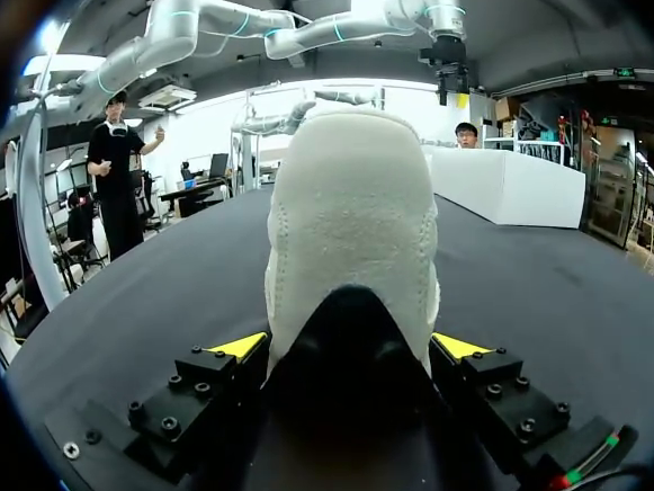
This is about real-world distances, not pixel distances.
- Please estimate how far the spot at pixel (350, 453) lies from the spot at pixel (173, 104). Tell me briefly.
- Just about 20.1 feet.
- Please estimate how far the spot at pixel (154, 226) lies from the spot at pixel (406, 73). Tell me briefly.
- Just about 18.8 feet.
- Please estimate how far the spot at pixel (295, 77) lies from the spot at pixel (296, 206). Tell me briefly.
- Just about 16.5 feet.
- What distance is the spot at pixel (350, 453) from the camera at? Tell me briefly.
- Close to 0.2 feet.
